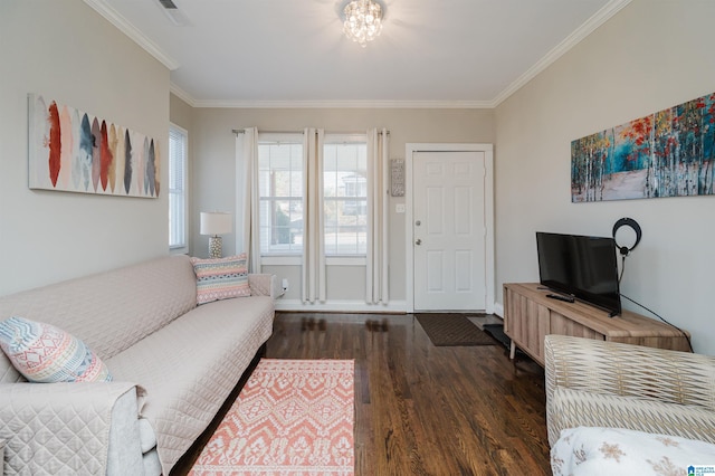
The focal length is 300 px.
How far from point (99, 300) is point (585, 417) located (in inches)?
95.1

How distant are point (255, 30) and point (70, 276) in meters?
2.13

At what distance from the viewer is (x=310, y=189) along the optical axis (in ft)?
12.1

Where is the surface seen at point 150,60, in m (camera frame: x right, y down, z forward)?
(-1.78, -1.52, 2.57)

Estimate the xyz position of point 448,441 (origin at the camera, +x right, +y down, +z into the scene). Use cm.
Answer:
(49, 110, 162)

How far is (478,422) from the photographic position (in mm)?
1771

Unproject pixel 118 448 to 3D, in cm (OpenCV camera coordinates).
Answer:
(-82, 73, 104)

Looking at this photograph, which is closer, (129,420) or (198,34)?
(129,420)

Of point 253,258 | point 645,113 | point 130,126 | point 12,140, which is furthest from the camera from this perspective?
point 253,258

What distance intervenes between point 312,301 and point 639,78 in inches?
138

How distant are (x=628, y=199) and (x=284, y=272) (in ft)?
11.0

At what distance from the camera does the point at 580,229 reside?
237 centimetres

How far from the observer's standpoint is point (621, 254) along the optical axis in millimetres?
1953

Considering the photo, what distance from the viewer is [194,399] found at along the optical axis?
4.61 ft

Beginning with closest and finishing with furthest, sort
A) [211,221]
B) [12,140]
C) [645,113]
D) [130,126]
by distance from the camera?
[12,140]
[645,113]
[130,126]
[211,221]

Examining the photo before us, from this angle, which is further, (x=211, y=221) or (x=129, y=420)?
(x=211, y=221)

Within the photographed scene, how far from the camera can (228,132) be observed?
3744mm

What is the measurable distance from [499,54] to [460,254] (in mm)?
2177

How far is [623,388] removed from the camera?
1243mm

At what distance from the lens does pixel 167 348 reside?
1701 millimetres

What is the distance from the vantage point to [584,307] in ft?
6.37

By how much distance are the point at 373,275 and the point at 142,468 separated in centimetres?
286

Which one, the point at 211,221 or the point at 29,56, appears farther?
the point at 211,221
